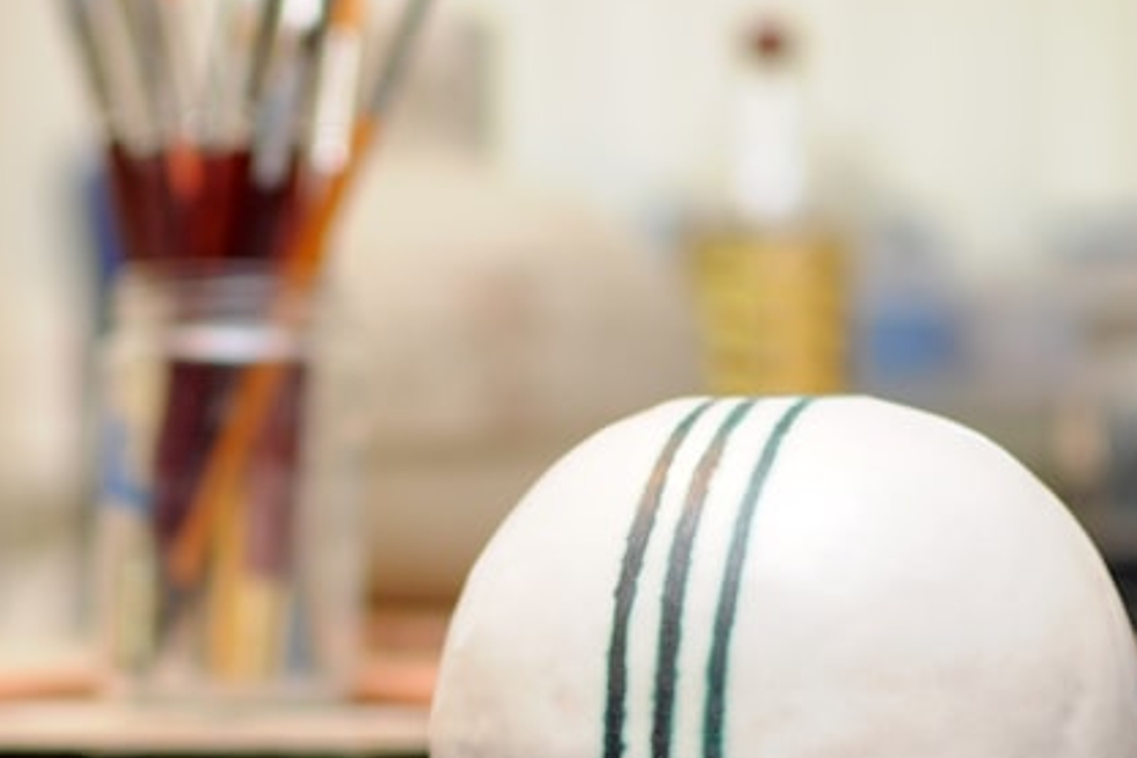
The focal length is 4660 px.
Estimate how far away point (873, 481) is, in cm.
96.6
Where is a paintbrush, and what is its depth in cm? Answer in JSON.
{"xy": [304, 279], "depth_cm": 137.7}
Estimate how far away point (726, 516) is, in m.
0.963
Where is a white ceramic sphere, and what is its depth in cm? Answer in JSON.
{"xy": [792, 729], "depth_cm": 94.9}
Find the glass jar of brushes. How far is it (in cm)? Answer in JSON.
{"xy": [224, 486], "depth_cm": 135.5}
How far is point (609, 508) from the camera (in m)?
0.978
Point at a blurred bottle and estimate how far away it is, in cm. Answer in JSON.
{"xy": [770, 241], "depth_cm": 180.4}
